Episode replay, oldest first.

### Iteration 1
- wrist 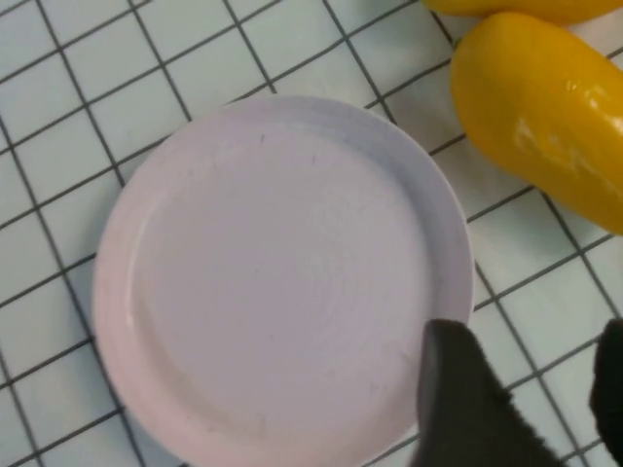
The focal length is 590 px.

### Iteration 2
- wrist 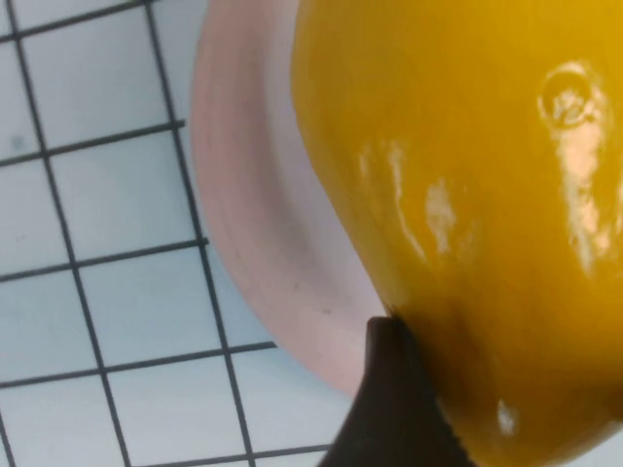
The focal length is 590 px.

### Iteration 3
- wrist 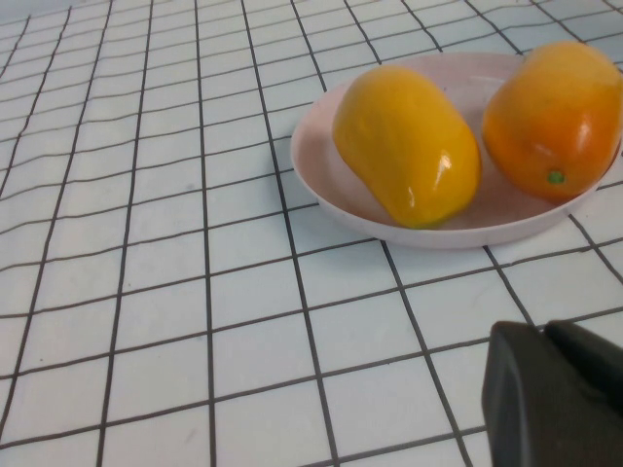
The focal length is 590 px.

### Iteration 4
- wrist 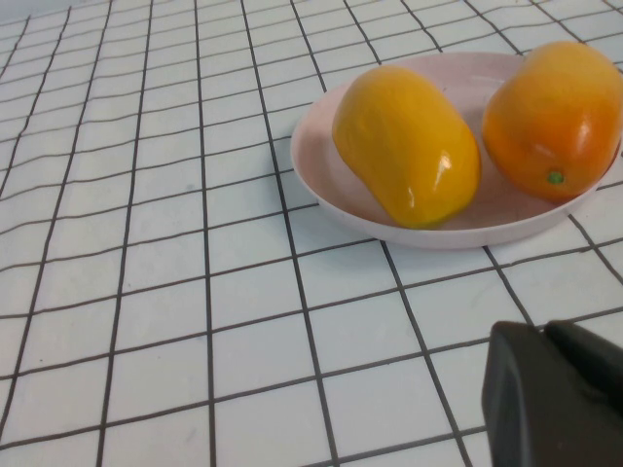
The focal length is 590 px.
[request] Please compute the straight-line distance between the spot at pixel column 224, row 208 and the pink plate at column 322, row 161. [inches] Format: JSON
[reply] {"answer_in": 2.7}
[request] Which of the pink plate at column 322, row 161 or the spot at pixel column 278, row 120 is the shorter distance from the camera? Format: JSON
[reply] {"answer": "pink plate at column 322, row 161"}
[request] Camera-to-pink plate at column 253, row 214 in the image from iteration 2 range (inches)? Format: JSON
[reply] {"answer_in": 7.7}
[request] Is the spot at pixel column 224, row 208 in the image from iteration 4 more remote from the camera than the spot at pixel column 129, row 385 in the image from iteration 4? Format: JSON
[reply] {"answer": true}
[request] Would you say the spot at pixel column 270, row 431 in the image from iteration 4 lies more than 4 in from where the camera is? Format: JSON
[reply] {"answer": true}
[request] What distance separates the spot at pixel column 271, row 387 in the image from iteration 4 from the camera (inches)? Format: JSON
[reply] {"answer_in": 10.4}
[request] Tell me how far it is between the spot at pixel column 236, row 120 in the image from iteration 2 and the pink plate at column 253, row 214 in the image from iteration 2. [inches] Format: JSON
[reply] {"answer_in": 1.2}
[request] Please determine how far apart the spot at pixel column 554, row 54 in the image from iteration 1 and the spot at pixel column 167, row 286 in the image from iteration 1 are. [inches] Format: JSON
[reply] {"answer_in": 8.7}
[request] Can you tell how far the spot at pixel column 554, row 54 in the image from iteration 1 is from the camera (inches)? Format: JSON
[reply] {"answer_in": 10.3}
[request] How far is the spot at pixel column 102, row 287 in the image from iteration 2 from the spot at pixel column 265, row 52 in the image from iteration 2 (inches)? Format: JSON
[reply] {"answer_in": 4.2}
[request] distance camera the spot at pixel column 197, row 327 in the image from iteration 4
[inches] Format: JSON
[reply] {"answer_in": 11.7}
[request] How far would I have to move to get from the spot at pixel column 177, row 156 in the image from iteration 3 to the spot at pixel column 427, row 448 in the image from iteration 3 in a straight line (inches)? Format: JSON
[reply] {"answer_in": 10.7}
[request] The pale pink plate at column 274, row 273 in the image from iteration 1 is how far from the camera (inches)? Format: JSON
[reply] {"answer_in": 12.4}
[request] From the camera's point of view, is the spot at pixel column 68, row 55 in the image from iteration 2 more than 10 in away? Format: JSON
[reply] {"answer": false}
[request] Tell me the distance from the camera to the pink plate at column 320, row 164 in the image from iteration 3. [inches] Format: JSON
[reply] {"answer_in": 14.4}
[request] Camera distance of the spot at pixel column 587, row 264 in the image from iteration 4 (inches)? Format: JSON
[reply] {"answer_in": 11.2}
